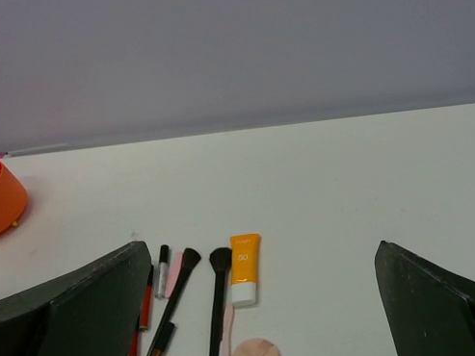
In the frame, is the orange-white tube at (245, 245) left or right of the gripper jaws?
Answer:
left
How should the gripper move laterally to line up with the brush at (221, 255): to the right or to the left?
Answer:
left
